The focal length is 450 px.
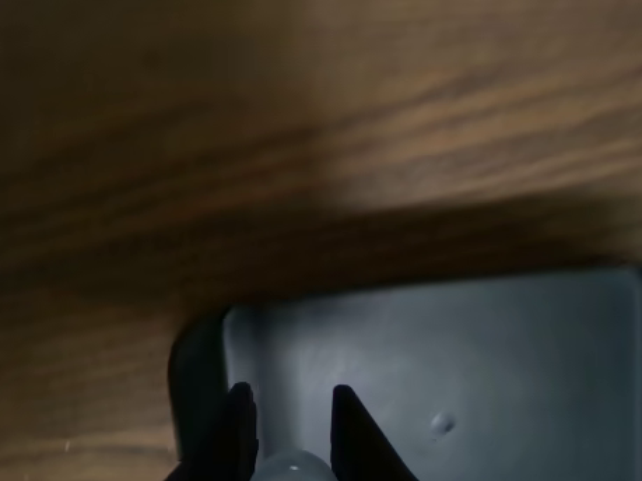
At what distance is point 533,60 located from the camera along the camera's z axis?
0.577ft

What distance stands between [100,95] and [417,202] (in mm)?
123

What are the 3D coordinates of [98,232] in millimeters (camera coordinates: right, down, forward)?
(-83, -3, 163)

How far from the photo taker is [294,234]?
171 millimetres

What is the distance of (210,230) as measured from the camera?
6.58 inches

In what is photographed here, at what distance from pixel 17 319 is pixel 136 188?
6.7 centimetres

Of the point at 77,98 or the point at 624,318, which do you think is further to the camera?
the point at 624,318

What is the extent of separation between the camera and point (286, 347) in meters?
0.170

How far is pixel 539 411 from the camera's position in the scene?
184 mm

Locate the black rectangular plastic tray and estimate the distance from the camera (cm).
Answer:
(486, 357), 18.0 cm

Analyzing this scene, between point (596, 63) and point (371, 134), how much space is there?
91 millimetres

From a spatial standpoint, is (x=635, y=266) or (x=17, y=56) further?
(x=635, y=266)

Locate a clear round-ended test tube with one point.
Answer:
[280, 477]

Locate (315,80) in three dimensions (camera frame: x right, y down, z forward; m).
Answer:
(-0.002, -0.059, 0.167)

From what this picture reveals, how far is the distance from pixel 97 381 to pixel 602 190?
20.9 cm

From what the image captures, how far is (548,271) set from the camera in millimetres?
182

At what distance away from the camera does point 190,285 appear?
0.168m

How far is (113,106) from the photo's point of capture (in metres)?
0.160
